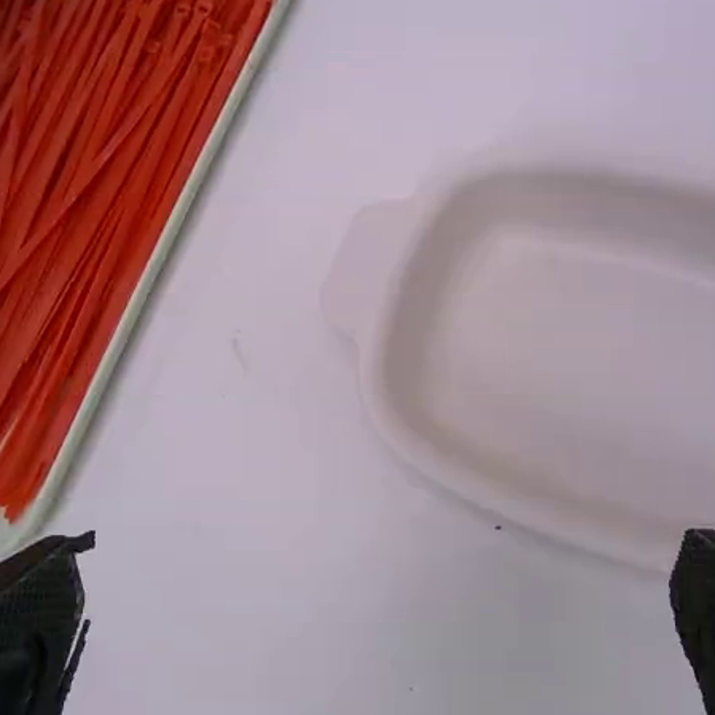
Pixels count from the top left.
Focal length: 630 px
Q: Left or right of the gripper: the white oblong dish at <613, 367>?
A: Right
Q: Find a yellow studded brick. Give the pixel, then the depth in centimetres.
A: The camera can't see the yellow studded brick from here.
